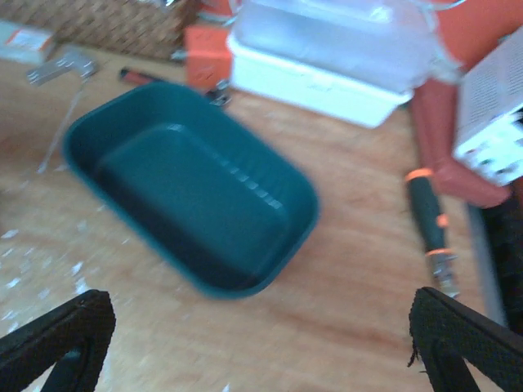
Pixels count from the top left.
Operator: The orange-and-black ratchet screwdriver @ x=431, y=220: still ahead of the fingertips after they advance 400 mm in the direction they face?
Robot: no
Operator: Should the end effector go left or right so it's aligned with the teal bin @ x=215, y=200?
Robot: The teal bin lies to the gripper's left.
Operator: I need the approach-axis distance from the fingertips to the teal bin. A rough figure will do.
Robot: Ignoring sideways offset, the teal bin is ahead of the fingertips along the gripper's pointing direction by 255 mm.
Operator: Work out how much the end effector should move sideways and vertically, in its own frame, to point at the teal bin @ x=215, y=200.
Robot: The alignment correction needed for the teal bin @ x=215, y=200 in the tool frame is 56 mm to the left and 100 mm down.
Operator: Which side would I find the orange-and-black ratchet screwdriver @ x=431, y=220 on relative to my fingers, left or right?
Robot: In this image, the orange-and-black ratchet screwdriver @ x=431, y=220 sits on the gripper's right.
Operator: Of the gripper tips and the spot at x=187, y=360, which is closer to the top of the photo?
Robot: The gripper tips are nearer the top of the photo than the spot at x=187, y=360.
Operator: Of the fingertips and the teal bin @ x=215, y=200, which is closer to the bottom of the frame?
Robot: The fingertips are closer to the bottom edge than the teal bin @ x=215, y=200.
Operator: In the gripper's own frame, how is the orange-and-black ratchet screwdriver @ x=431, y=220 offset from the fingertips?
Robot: The TCP reaches the orange-and-black ratchet screwdriver @ x=431, y=220 after a tool-frame translation of 212 mm to the right, 137 mm down and 276 mm forward.
